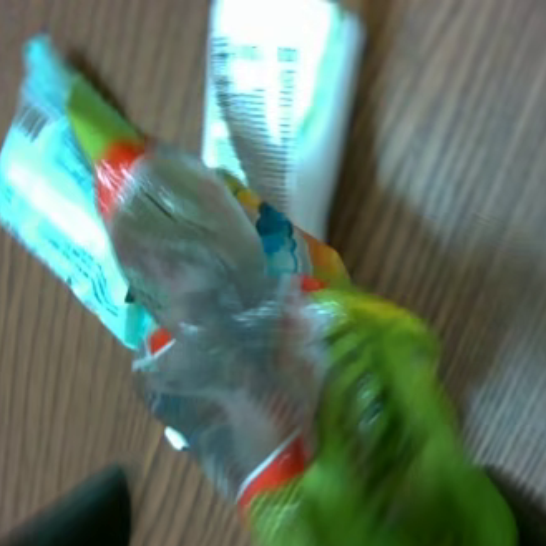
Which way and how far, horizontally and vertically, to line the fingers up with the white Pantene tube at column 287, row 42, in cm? Left 0.4 centimeters and up 7.4 centimeters.
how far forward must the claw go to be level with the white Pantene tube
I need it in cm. ~11.7 centimeters.
